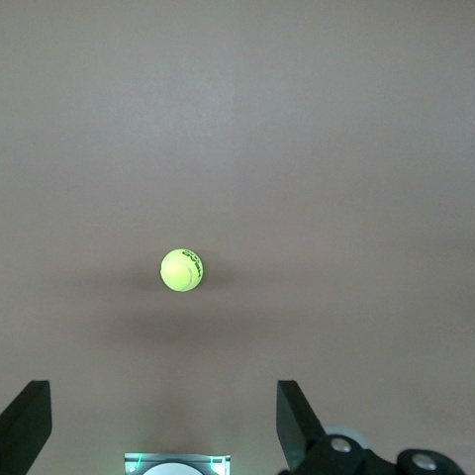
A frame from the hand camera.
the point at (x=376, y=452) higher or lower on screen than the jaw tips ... lower
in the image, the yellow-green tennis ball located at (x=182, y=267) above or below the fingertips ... above
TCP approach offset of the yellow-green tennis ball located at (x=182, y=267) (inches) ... 16.4
